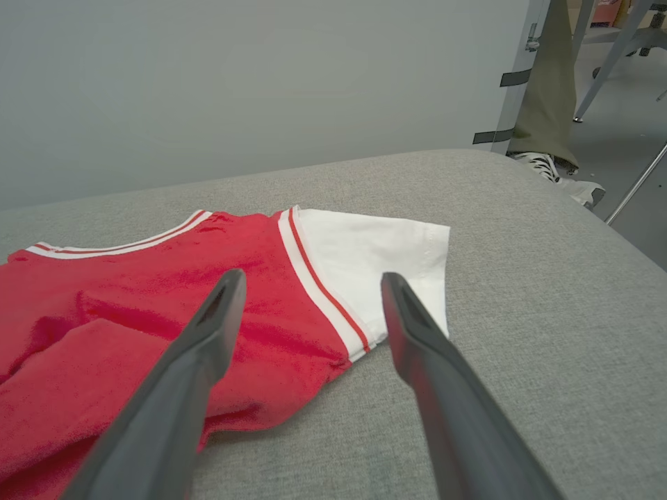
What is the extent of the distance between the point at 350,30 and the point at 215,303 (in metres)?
0.508

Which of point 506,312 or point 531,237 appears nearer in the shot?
point 506,312

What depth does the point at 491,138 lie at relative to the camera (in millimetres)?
620

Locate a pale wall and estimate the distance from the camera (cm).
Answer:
(169, 91), 46.1 cm

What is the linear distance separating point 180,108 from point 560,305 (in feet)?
1.678

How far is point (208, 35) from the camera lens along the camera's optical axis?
0.425 meters

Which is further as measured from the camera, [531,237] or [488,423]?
[531,237]

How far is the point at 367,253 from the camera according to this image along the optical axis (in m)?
0.260

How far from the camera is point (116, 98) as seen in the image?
1.487ft

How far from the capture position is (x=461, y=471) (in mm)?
61

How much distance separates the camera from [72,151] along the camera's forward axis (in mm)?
491

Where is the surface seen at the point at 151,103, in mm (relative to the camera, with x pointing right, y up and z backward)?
(-263, 213, -468)

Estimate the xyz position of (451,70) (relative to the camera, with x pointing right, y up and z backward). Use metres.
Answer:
(0.180, 0.274, -0.533)

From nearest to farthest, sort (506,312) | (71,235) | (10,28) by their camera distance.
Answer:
1. (506,312)
2. (71,235)
3. (10,28)

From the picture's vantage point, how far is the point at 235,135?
53.4cm

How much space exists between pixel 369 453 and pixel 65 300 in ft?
0.671

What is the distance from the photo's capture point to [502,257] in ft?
0.903

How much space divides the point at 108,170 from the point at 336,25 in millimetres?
416
